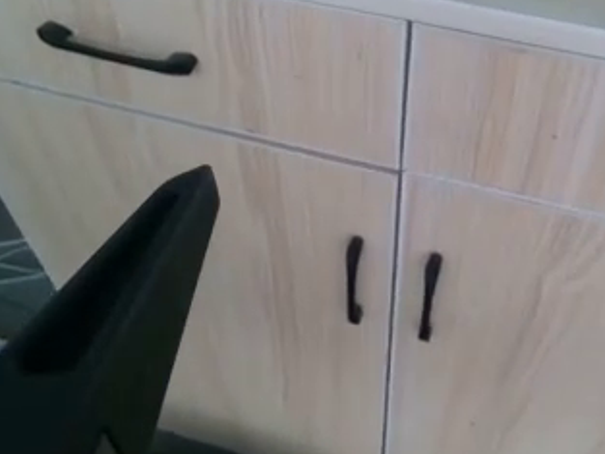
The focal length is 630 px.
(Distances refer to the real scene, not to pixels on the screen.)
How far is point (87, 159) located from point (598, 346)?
504mm

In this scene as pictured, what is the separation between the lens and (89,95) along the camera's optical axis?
54.8cm

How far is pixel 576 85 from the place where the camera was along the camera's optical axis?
36.8cm

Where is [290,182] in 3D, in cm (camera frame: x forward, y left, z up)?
(53.8, 0.8, 3.8)

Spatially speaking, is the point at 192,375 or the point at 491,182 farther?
the point at 192,375

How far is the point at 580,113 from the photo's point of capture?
0.381m

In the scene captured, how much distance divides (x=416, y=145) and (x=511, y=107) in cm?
8.0

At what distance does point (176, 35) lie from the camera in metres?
0.463

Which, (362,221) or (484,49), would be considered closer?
(484,49)

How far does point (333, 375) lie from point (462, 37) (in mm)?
513

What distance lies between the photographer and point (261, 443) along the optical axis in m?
1.074

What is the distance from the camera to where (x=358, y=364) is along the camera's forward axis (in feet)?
2.440

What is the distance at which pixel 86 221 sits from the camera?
0.707 meters

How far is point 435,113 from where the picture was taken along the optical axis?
42.7 cm

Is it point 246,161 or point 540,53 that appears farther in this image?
point 246,161

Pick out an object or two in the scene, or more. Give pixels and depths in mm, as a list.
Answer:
- cabinet doors [248, 308]: 730 mm

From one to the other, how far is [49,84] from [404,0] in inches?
12.46

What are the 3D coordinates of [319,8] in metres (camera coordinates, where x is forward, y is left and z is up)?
(0.401, -0.012, 0.139)
